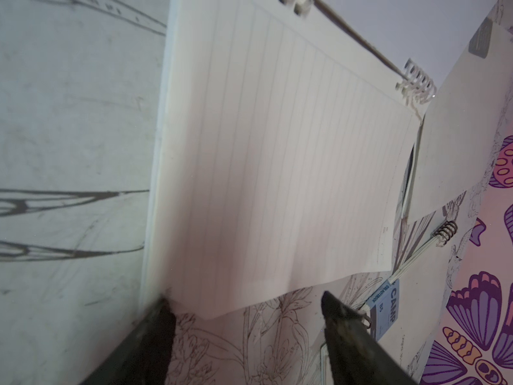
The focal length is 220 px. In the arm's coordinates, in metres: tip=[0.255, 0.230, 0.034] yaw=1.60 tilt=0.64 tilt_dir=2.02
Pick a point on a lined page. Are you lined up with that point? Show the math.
Lined page: at (289, 128)
Going straight down, the gripper lands at: (222, 281)
Gap right in the picture ≈ 0.038 m
Gap up in the picture ≈ 0.075 m
Picture right, in the arm's axes = (cos(yaw), sin(yaw)) = (cos(1.60), sin(1.60)) = (-0.029, 1.000)
Picture up, in the arm's axes = (-sin(yaw), cos(yaw)) = (-1.000, -0.029)
Move = gap right * picture right + gap up * picture up = 0.038 * (-0.029, 1.000) + 0.075 * (-1.000, -0.029) = (-0.076, 0.036) m
Target = tip + move = (0.255, 0.230) + (-0.076, 0.036) = (0.179, 0.266) m
Length of the move = sqrt((-0.076)^2 + 0.036^2) = 0.084 m
Lined up (within 0.02 m)? 0.084 >= 0.02, so no
